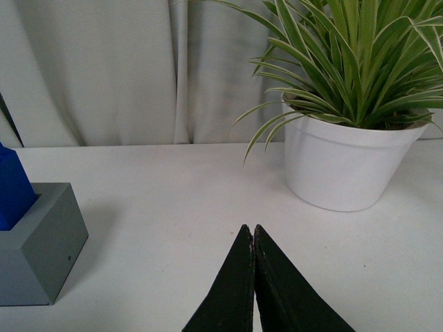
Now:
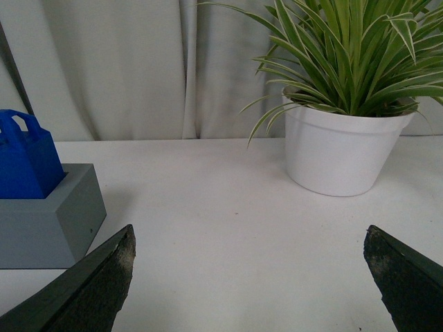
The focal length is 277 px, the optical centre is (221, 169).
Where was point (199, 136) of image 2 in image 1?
[191, 141]
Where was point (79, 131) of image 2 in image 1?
[61, 135]
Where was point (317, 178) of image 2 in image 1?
[319, 192]
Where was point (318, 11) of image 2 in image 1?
[321, 7]
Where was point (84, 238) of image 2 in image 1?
[59, 269]
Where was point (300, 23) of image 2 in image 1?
[301, 21]
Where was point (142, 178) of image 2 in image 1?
[130, 191]
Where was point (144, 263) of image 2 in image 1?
[128, 296]
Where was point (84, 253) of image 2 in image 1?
[61, 285]
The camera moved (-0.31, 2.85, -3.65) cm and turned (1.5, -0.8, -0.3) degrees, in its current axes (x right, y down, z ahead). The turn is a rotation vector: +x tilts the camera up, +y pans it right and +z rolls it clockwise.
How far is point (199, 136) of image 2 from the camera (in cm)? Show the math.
Same point in image 1: (191, 141)
Lens distortion: small
With the camera's turn undone = (191, 141) rotated by (-1.5, 0.8, 0.3) degrees = (195, 148)
Parallax in y = 148 − 136 = 12 px
Pixels from centre = 148 − 169 = -21 px
Depth = (focal length × move down − pixels from centre × move ahead) ÷ parallax = (277 × 2.85 − (-21) × (-3.65)) ÷ 12 = (789.45 − 76.65) ÷ 12 = 712.8 ÷ 12 = 59.4 cm
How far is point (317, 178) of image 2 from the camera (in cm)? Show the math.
Same point in image 1: (319, 192)
Lens distortion: small
With the camera's turn undone = (319, 192) rotated by (-1.5, 0.8, 0.3) degrees = (323, 200)
Parallax in y = 200 − 178 = 22 px
Pixels from centre = 200 − 169 = 31 px
Depth = (focal length × move down − pixels from centre × move ahead) ÷ parallax = (277 × 2.85 − 31 × (-3.65)) ÷ 22 = (789.45 − (-113.15)) ÷ 22 = 902.6 ÷ 22 = 41.0 cm
